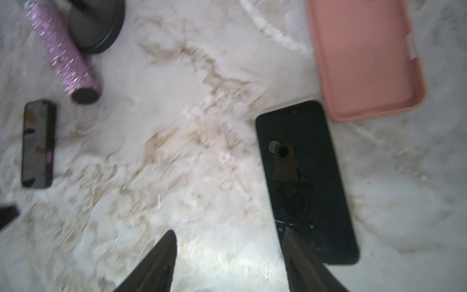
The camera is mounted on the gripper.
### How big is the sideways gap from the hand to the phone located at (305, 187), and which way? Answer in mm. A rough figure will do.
right: 74 mm

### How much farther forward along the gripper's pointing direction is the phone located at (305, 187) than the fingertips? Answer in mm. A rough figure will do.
around 62 mm

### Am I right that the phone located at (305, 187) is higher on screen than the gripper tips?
yes

